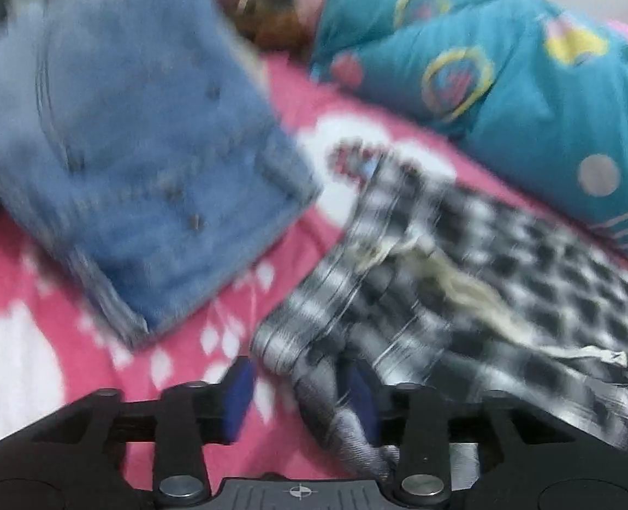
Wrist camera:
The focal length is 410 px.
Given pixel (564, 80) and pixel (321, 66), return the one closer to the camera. Going with pixel (564, 80).
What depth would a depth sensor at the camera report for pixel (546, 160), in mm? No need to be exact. 479 mm from the camera.
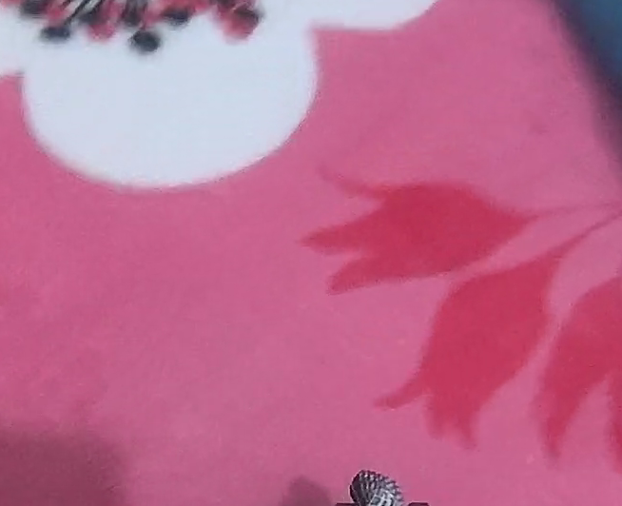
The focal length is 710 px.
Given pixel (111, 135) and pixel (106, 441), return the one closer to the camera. Going with pixel (106, 441).
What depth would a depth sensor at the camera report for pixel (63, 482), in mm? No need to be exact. 163 mm from the camera.
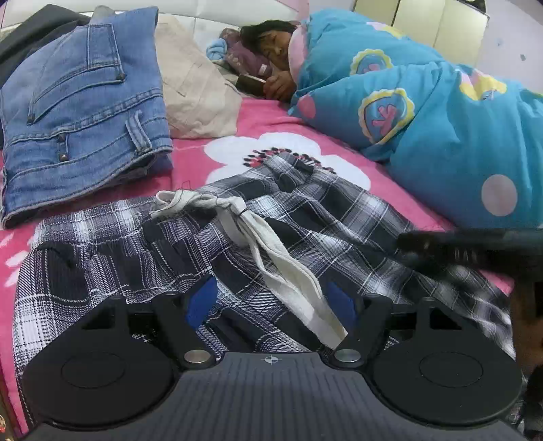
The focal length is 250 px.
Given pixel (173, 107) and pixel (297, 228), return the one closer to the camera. Going with pixel (297, 228).
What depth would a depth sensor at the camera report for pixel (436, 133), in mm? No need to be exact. 325 mm from the camera.
